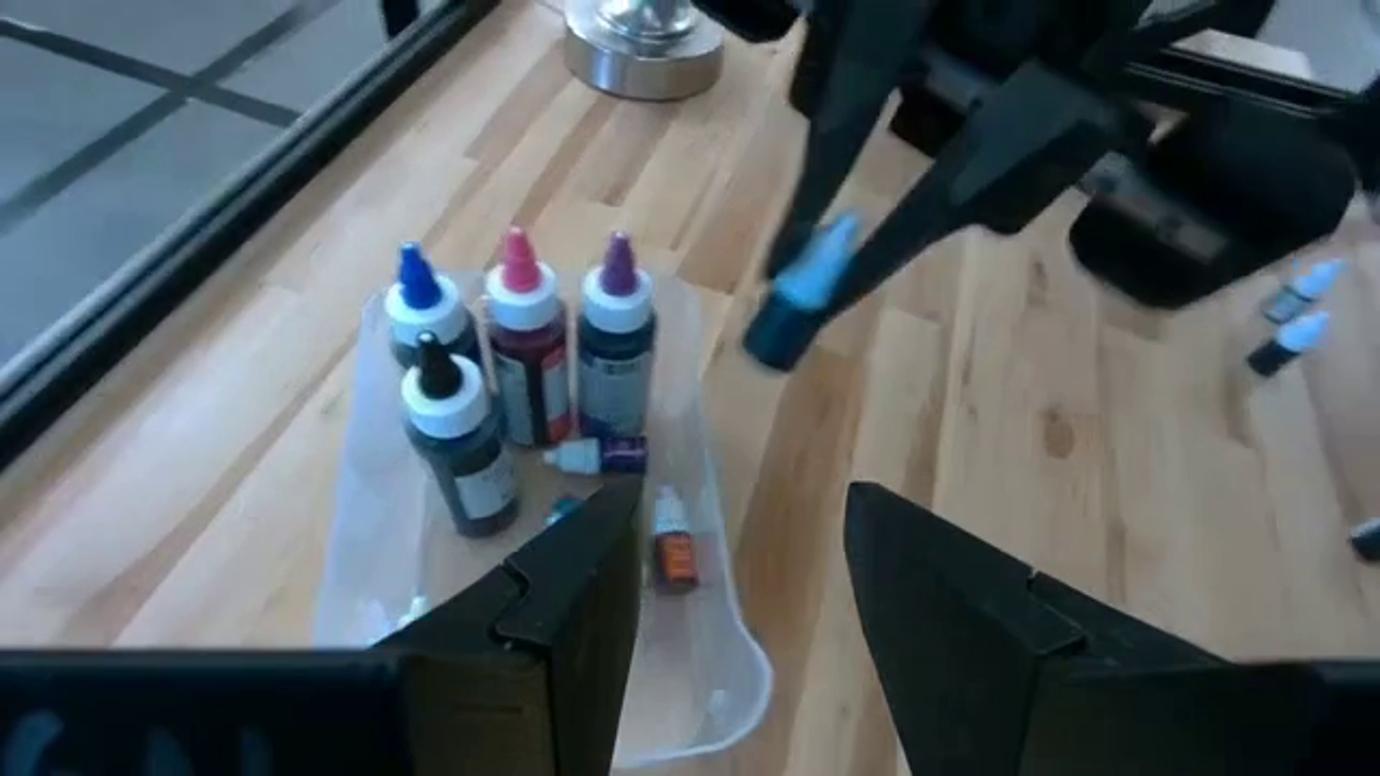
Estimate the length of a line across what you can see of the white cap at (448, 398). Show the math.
Real size ≈ 2.6 cm
Opposite edges: (409, 409), (484, 389)
Size in pixels = √((484 - 409)² + (409 - 389)²) = 78 px
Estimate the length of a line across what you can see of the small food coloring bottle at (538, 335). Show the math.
Real size ≈ 3.0 cm
Opposite edges: (490, 338), (566, 334)
Size in pixels = √((566 - 490)² + (338 - 334)²) = 76 px
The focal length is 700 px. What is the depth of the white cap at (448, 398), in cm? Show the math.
Distance = focal length · real size / size in pixels = 700 · 2.6 / 78 = 23.3 cm
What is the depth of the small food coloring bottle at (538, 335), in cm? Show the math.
Distance = focal length · real size / size in pixels = 700 · 3.0 / 76 = 27.6 cm
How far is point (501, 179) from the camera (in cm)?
46.3
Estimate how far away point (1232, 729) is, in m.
0.04
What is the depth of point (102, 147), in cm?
163.3
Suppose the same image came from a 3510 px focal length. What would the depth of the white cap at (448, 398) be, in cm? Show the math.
Distance = focal length · real size / size in pixels = 3510 · 2.6 / 78 = 117.0 cm
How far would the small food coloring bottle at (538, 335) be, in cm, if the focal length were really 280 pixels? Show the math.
Distance = focal length · real size / size in pixels = 280 · 3.0 / 76 = 11.1 cm
